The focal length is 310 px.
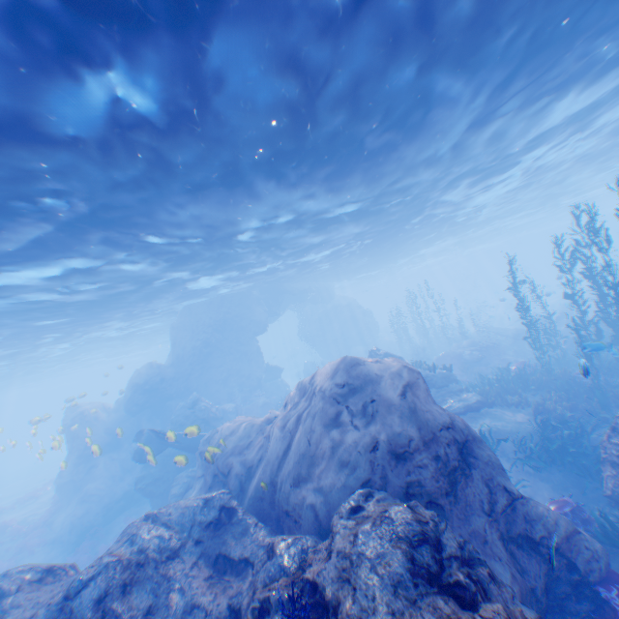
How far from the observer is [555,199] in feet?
115

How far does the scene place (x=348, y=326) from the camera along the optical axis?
41.5 m

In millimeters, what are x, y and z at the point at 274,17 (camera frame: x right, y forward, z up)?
(-689, 6039, 5690)

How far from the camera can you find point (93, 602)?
5195mm

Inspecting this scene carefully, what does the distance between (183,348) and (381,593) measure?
26.6 m

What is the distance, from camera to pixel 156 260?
16.2 metres

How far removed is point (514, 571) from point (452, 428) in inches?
92.2

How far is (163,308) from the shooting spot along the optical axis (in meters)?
27.4

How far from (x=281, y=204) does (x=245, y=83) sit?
7024 millimetres

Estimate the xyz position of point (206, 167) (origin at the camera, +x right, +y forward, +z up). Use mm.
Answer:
(-3307, 9938, 4550)

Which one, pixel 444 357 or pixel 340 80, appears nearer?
pixel 340 80

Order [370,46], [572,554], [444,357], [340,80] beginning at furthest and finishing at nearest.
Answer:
1. [444,357]
2. [340,80]
3. [370,46]
4. [572,554]

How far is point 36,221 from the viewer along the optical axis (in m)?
9.91

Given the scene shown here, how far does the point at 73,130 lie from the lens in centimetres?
709

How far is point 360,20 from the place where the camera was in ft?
21.8

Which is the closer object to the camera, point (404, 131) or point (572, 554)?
point (572, 554)

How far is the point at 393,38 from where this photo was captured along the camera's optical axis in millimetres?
7340

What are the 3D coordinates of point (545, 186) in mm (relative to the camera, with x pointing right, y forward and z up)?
(20533, 26984, 10752)

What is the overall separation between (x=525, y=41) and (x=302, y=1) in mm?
7146

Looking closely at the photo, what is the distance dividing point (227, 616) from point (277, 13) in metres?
11.0

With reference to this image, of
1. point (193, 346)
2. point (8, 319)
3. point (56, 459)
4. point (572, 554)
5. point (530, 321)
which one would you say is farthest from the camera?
point (56, 459)

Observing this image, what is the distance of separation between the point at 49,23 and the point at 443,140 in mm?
13008

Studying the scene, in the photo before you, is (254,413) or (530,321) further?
(254,413)
